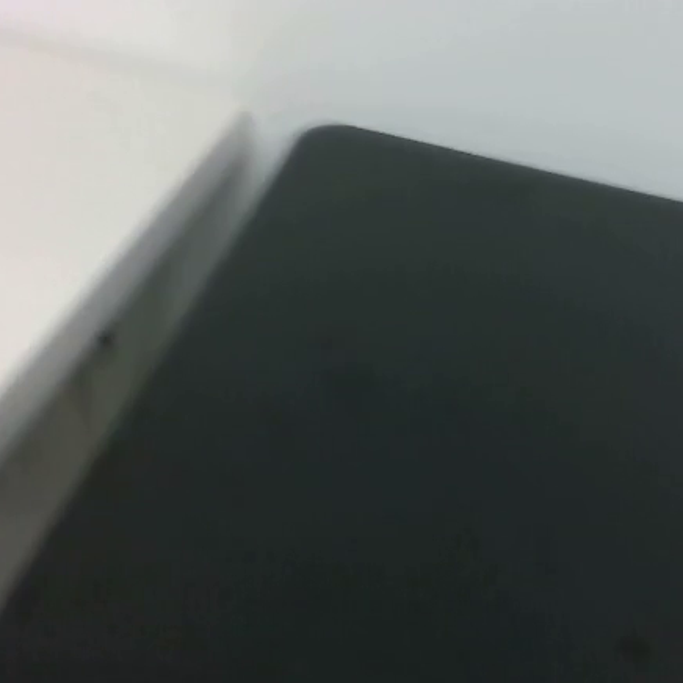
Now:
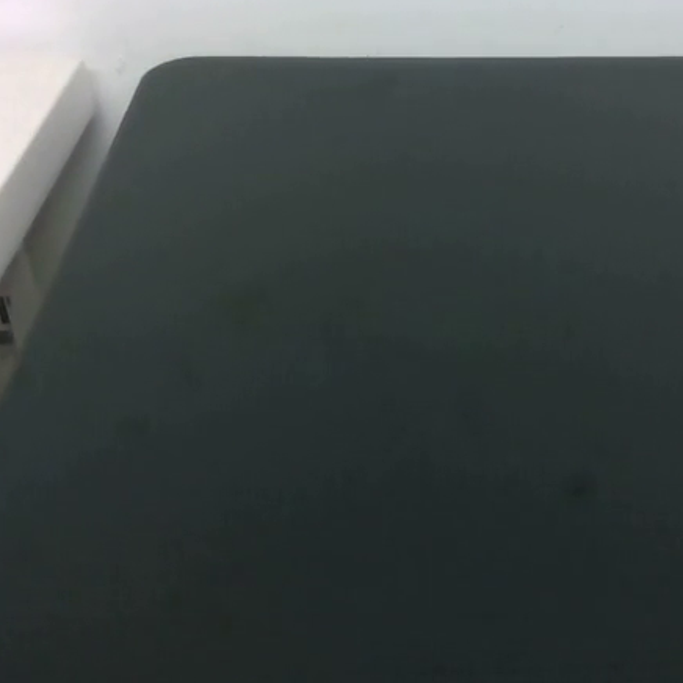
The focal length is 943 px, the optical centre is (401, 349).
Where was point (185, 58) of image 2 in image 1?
[342, 125]
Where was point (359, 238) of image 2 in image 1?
[469, 344]
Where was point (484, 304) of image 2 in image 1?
[576, 439]
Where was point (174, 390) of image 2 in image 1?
[276, 455]
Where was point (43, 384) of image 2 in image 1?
[159, 419]
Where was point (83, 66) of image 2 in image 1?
[244, 109]
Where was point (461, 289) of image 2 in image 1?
[556, 418]
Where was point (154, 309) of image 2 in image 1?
[270, 369]
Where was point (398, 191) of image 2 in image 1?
[514, 305]
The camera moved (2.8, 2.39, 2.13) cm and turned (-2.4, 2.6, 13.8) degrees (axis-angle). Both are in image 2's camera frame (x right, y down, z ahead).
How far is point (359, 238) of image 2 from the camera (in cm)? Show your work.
Same point in image 1: (469, 344)
Lens distortion: small
Without the rotation = (469, 344) rotated by (2.4, -2.6, -13.8) degrees = (419, 294)
Disparity in x = 419 − 359 = 60 px
Pixels from centre = 419 − 401 = 18 px
Depth = (focal length × move right − pixels from centre × move ahead) ÷ disparity = (943 × 2.8 − 18 × 2.13) ÷ 60 = (2640.4 − 38.34) ÷ 60 = 2602.06 ÷ 60 = 43.4 cm
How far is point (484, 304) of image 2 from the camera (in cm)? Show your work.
Same point in image 1: (576, 439)
Lens distortion: small
Without the rotation = (576, 439) rotated by (2.4, -2.6, -13.8) degrees = (544, 360)
Disparity in x = 544 − 484 = 60 px
Pixels from centre = 544 − 401 = 143 px
Depth = (focal length × move right − pixels from centre × move ahead) ÷ disparity = (943 × 2.8 − 143 × 2.13) ÷ 60 = (2640.4 − 304.59) ÷ 60 = 2335.81 ÷ 60 = 38.9 cm
